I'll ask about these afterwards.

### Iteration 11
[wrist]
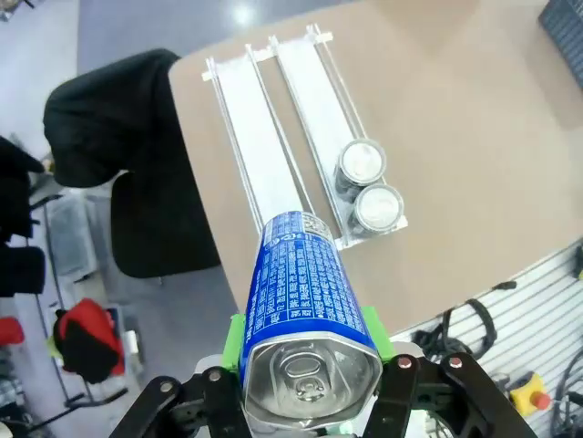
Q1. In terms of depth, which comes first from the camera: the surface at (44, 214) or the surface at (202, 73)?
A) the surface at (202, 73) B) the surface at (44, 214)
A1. A

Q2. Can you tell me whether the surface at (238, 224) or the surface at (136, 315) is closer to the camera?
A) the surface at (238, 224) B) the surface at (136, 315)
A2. A

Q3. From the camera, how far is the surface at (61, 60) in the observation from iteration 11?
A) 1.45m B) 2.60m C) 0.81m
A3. A


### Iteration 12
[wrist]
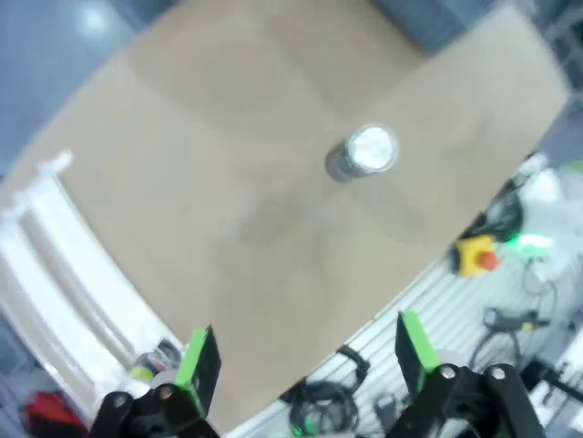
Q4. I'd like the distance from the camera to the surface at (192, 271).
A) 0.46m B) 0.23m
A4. A

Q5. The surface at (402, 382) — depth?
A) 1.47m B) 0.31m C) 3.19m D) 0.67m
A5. D

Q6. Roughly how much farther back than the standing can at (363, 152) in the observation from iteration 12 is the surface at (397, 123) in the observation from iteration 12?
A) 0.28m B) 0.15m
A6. B


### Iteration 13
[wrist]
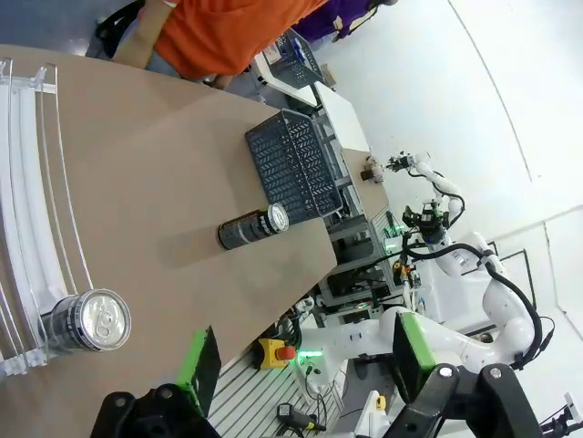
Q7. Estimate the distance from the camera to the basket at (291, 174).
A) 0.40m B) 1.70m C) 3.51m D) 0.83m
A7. D

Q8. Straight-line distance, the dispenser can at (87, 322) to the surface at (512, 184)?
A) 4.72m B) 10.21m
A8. A

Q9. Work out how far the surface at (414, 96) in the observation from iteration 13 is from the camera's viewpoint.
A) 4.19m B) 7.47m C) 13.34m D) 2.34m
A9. A


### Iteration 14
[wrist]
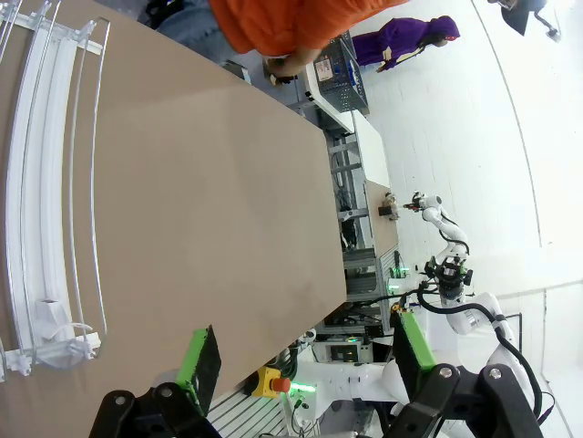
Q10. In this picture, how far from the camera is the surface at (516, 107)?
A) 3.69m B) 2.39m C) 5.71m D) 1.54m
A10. A

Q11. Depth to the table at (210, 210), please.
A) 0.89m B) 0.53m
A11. B

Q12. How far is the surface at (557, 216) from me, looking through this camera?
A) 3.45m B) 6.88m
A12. A

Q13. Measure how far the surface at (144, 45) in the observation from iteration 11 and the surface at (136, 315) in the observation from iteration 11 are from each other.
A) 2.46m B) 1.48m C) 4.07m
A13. B

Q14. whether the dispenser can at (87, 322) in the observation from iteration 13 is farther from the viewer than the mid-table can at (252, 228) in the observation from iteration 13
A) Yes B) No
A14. B

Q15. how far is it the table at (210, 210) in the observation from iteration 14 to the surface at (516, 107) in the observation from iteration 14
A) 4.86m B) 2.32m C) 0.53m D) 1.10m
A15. A

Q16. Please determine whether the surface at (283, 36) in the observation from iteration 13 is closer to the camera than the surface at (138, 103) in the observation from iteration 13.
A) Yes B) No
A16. B

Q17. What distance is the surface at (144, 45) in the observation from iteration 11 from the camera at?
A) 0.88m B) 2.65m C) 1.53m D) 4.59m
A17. C

